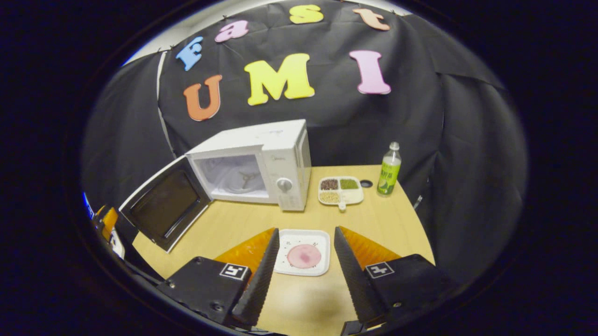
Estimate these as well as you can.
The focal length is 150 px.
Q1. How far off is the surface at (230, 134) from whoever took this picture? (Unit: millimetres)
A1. approx. 580 mm

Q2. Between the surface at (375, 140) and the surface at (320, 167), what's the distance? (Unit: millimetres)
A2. approx. 349 mm

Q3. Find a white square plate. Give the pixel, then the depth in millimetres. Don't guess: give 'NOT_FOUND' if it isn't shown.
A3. (303, 269), 284 mm

